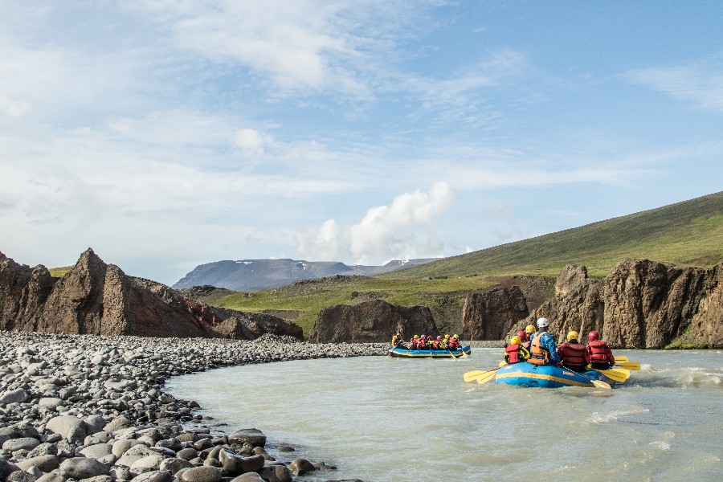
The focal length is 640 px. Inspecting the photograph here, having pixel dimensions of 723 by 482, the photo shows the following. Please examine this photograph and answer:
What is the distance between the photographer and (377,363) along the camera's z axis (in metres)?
37.1

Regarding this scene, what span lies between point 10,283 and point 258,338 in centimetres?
1868

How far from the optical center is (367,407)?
19.0m

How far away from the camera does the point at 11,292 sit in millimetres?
43875

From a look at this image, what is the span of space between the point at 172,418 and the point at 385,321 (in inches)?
1764

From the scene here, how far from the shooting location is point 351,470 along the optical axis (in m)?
11.4

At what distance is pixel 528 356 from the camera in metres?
23.8

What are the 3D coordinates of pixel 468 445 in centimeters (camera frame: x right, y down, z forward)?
(226, 432, 1345)

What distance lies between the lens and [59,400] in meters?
15.4

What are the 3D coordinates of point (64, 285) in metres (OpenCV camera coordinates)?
(-20.19, 3.03, 43.34)

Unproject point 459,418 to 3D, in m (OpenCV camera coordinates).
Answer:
(2.57, 4.69, 16.80)

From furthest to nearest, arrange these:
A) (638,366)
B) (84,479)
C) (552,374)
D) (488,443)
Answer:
(638,366) → (552,374) → (488,443) → (84,479)

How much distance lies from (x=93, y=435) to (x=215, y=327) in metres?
39.0

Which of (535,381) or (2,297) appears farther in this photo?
(2,297)

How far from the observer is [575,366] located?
78.7 ft

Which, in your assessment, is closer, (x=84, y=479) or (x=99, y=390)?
(x=84, y=479)

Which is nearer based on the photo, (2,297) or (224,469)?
(224,469)

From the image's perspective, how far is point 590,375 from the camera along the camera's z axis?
23.5 meters

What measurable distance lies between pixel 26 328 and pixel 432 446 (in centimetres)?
3764

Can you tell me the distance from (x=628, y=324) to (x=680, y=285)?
14.8 ft

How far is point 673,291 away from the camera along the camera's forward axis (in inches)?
1795

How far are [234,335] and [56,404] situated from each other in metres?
35.2

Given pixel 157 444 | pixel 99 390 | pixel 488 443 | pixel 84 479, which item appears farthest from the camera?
pixel 99 390
